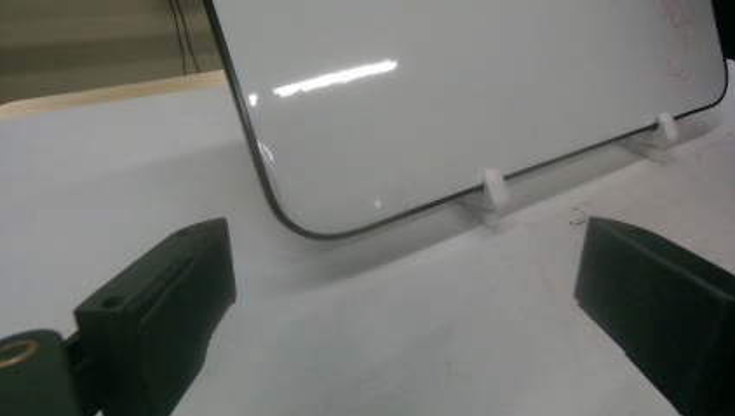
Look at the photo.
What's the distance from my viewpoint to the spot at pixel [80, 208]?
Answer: about 23.8 cm
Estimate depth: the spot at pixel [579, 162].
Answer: about 29.0 cm
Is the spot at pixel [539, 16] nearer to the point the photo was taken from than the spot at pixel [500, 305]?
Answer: nope
